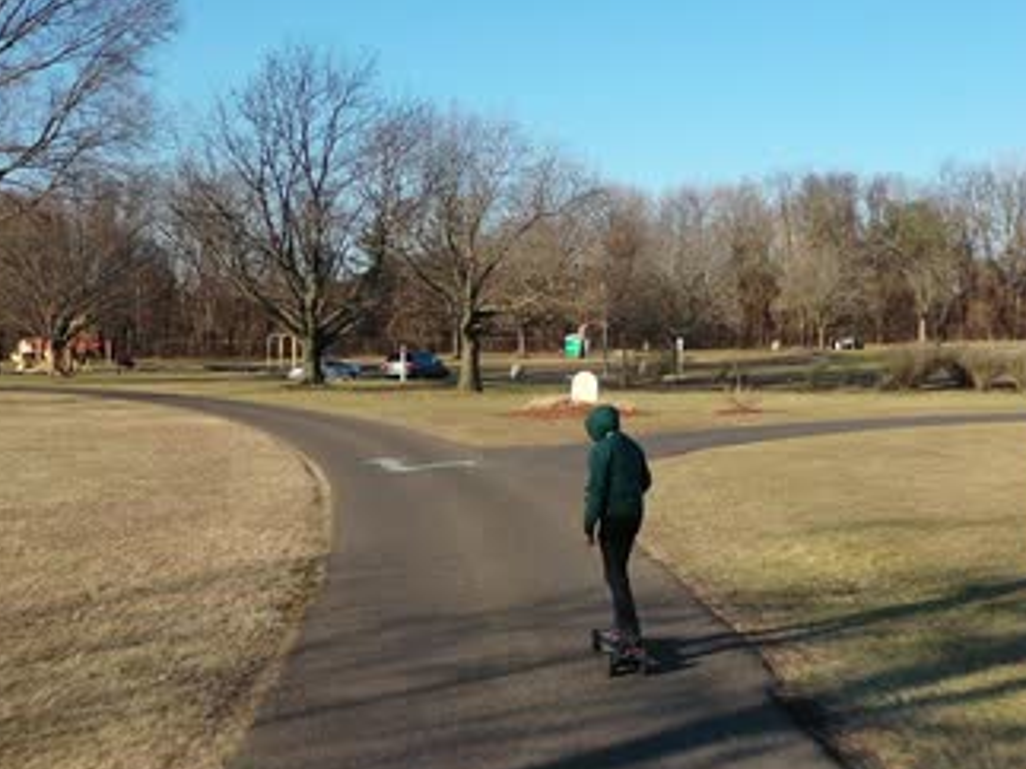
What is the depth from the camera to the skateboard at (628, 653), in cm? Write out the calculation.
Edge pixels: (594, 651), (652, 651)
Actual size across the line of sight ≈ 31.3 cm
Size in the image = 652 − 594 = 58 px
Focal length ≈ 1190 px
Distance = focal length × actual size / size in the image = 1190 × 31.3 / 58 = 642.2 cm
